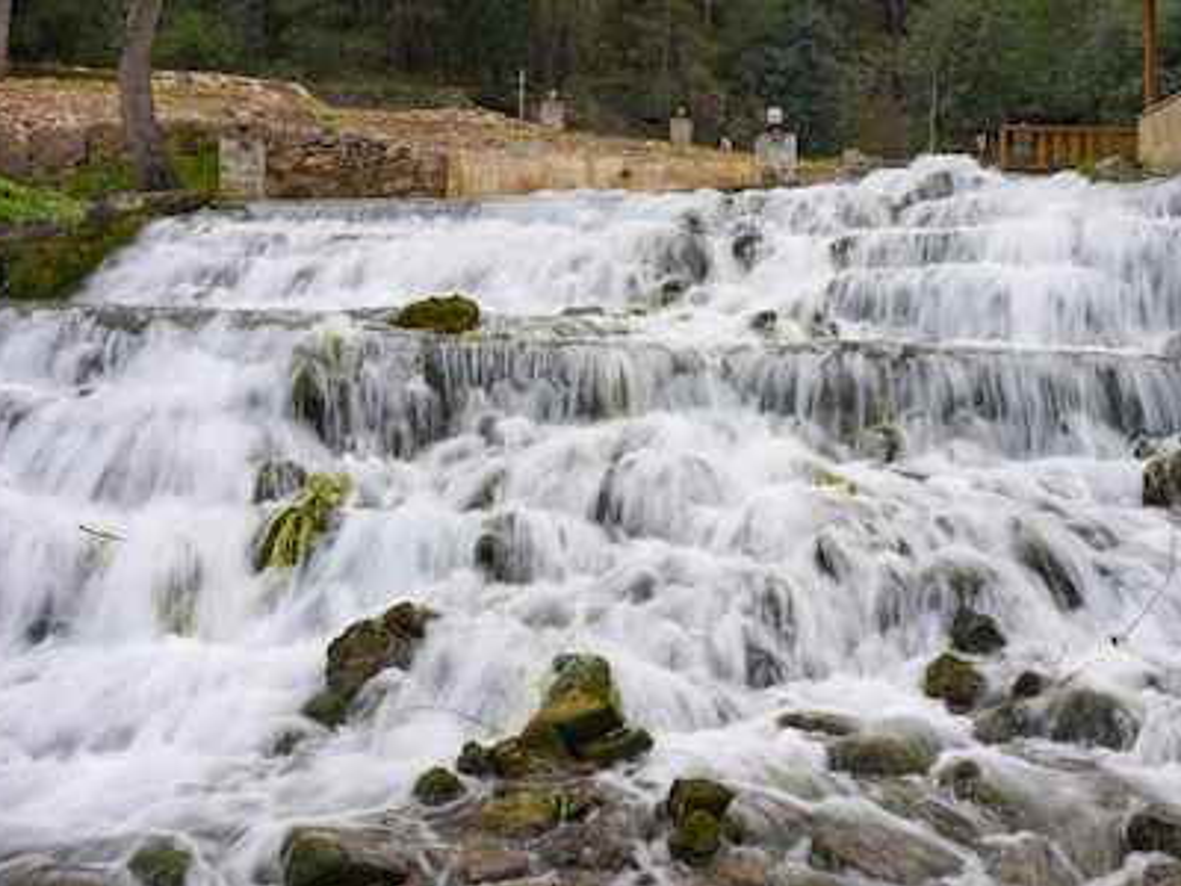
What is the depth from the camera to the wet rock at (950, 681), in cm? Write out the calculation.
Edges: (926, 666), (982, 697)
Real size across the view ≈ 28.2 cm
Apparent size = √((982 − 926)² + (697 − 666)²) = 64 px
Focal length ≈ 1140 px
Distance from the camera = focal length × real size ÷ apparent size = 1140 × 28.2 ÷ 64 = 502.3 cm
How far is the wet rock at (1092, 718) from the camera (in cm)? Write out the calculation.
Edges: (1050, 714), (1138, 727)
Real size across the view ≈ 36.8 cm
Apparent size = √((1138 − 1050)² + (727 − 714)²) = 89 px
Distance from the camera = focal length × real size ÷ apparent size = 1140 × 36.8 ÷ 89 = 471.4 cm
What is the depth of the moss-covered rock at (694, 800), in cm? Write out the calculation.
Edges: (664, 800), (734, 797)
Real size across the view ≈ 23.1 cm
Apparent size = √((734 − 664)² + (800 − 797)²) = 70 px
Distance from the camera = focal length × real size ÷ apparent size = 1140 × 23.1 ÷ 70 = 376.2 cm
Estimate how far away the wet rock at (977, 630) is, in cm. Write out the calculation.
Edges: (948, 634), (1003, 634)
Real size across the view ≈ 26.4 cm
Apparent size = 1003 − 948 = 55 px
Distance from the camera = focal length × real size ÷ apparent size = 1140 × 26.4 ÷ 55 = 547.2 cm
